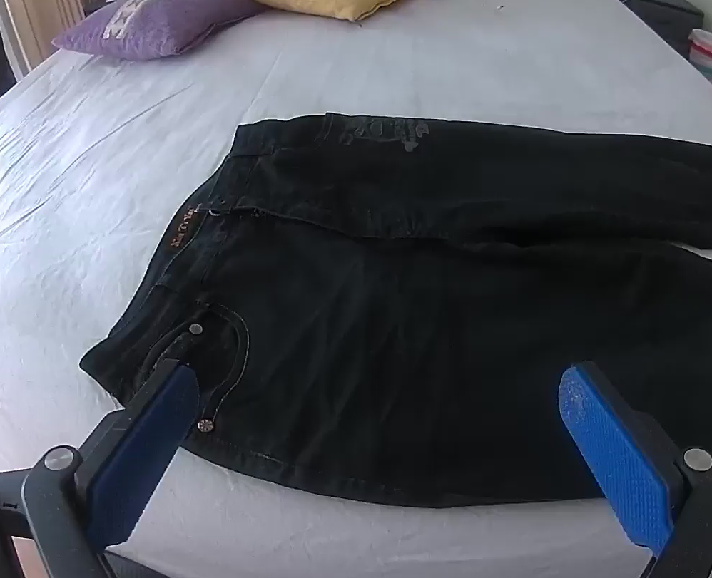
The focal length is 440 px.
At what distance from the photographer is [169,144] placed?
65.3 cm

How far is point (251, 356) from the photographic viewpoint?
0.383 metres

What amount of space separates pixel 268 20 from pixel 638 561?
50.46 inches

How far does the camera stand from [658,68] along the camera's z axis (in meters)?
0.779

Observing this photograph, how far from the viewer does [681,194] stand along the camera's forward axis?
454 millimetres

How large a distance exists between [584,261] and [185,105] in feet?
2.330

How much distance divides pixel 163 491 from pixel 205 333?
153mm

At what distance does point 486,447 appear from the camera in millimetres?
319

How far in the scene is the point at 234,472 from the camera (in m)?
0.329

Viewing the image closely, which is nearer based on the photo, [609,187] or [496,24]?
[609,187]

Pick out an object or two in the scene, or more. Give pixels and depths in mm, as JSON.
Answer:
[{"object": "purple cushion", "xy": [156, 23], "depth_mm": 834}, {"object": "bed", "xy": [106, 180], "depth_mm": 609}]

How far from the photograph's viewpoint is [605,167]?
1.626 feet

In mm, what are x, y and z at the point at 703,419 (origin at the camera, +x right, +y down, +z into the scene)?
(304, 125, 295)

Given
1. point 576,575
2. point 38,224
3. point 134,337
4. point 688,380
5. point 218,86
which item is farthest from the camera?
point 218,86

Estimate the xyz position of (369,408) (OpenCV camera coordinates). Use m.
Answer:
(0.010, 0.095, 0.346)

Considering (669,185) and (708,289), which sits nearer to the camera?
(708,289)

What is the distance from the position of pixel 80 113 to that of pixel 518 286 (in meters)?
0.925

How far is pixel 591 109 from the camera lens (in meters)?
0.651
